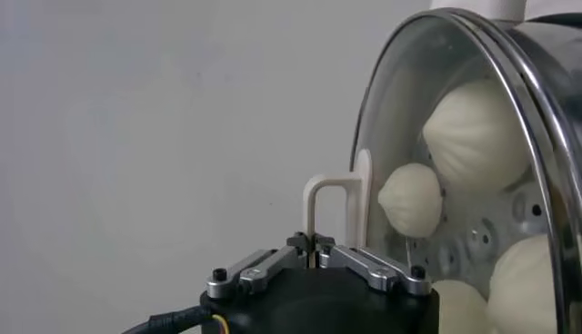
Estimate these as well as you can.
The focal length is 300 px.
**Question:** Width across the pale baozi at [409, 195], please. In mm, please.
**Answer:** approximately 62 millimetres

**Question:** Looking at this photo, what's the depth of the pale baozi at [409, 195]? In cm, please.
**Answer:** approximately 29.0 centimetres

